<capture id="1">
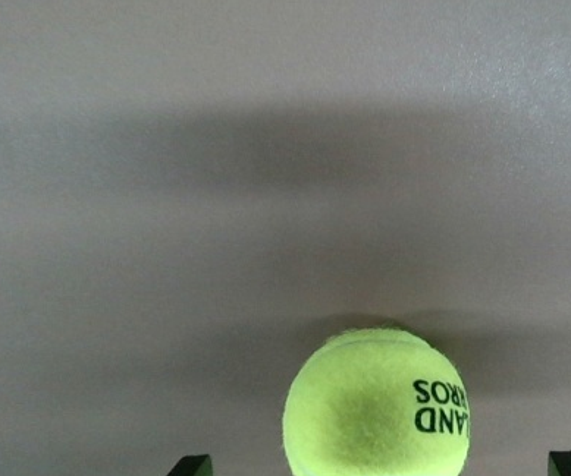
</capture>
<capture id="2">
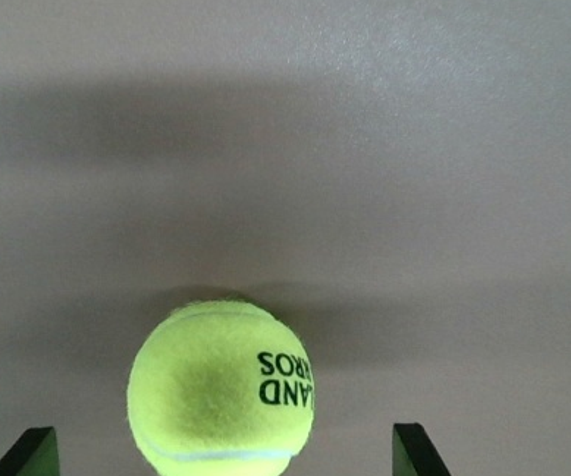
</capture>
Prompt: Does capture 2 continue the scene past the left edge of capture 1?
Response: no

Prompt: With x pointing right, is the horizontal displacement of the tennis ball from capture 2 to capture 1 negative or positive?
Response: positive

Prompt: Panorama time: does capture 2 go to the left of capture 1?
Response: no

